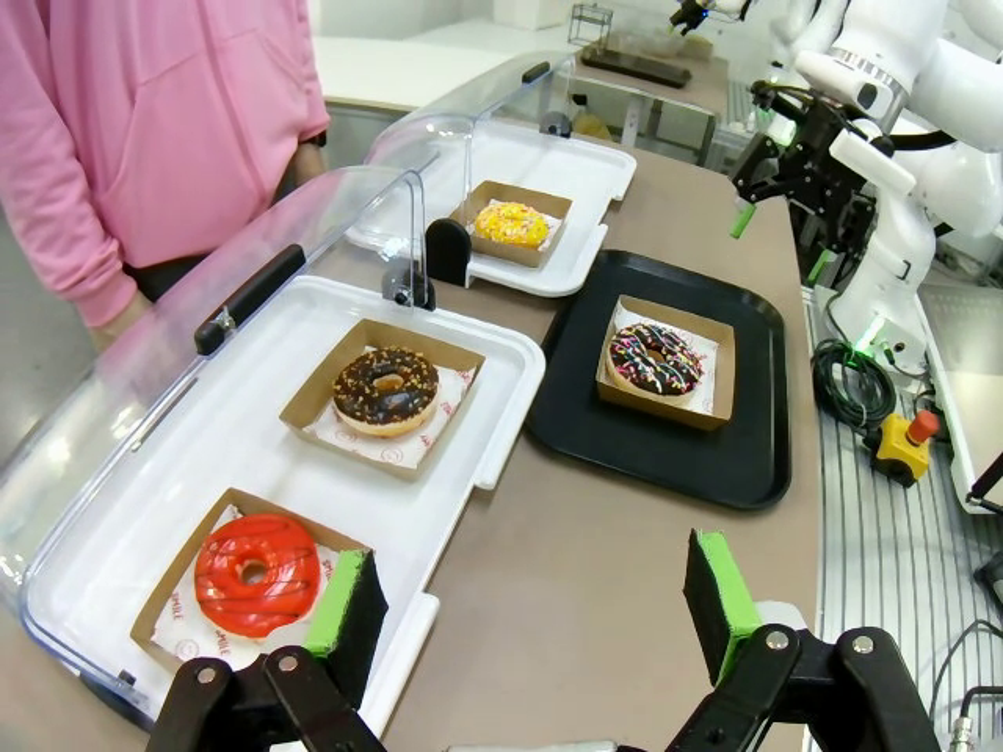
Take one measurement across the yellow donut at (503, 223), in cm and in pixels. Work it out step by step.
Physical size ≈ 8.8 cm
Edges: (477, 219), (547, 229)
Size in pixels = √((547 - 477)² + (229 - 219)²) = 71 px
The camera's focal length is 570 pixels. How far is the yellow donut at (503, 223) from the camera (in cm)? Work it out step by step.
Distance = focal length × physical size / size in pixels = 570 × 8.8 / 71 = 70.6 cm
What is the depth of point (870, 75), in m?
0.357
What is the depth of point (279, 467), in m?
0.451
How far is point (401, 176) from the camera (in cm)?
42.4
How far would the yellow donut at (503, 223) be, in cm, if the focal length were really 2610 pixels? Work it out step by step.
Distance = focal length × physical size / size in pixels = 2610 × 8.8 / 71 = 323.5 cm
